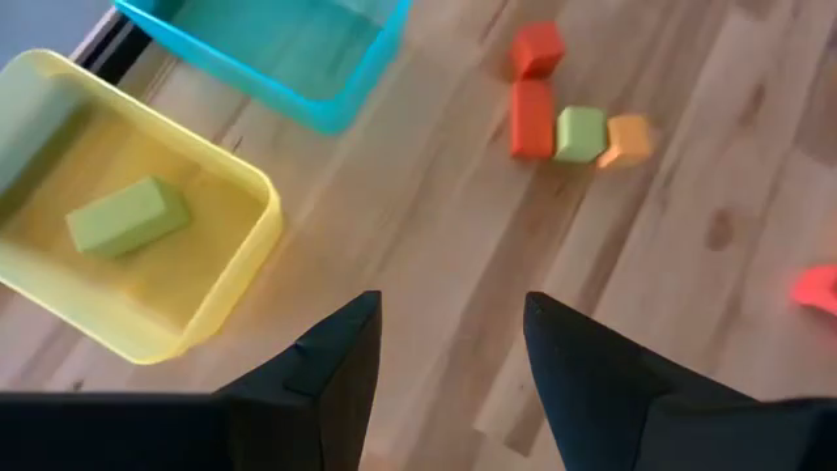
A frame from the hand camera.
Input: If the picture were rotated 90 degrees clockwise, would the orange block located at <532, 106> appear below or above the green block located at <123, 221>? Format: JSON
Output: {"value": "below"}
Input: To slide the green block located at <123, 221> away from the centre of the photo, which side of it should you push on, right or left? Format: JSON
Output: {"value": "right"}
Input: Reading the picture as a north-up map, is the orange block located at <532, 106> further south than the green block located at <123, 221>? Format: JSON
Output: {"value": "no"}
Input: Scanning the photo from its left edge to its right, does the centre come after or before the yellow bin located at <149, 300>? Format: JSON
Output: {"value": "after"}
